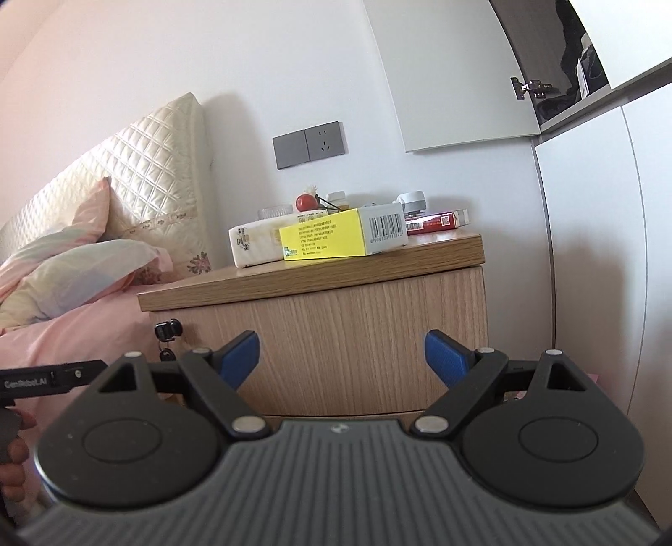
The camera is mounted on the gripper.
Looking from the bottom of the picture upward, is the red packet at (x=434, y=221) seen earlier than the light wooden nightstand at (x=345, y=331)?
No
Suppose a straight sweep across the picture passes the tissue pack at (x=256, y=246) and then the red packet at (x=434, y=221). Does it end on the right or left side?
Right
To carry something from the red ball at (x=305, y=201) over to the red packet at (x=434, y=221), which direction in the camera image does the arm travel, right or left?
Right
